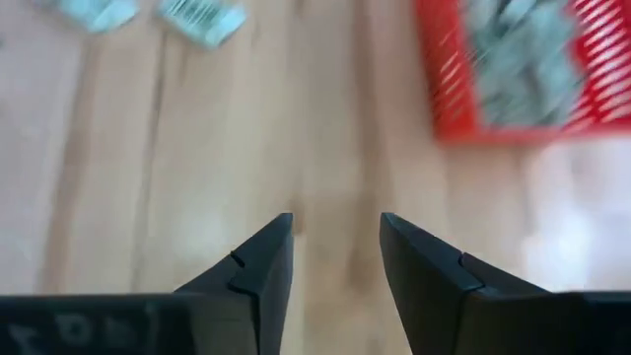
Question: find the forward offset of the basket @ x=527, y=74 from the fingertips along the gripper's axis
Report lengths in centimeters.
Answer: 10 centimeters

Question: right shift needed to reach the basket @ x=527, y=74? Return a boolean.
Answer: true

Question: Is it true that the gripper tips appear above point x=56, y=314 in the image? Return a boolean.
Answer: true

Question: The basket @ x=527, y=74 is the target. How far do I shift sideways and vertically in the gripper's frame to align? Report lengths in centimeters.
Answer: right 11 centimeters, up 5 centimeters

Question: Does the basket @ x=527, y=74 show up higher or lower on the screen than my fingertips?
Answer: higher

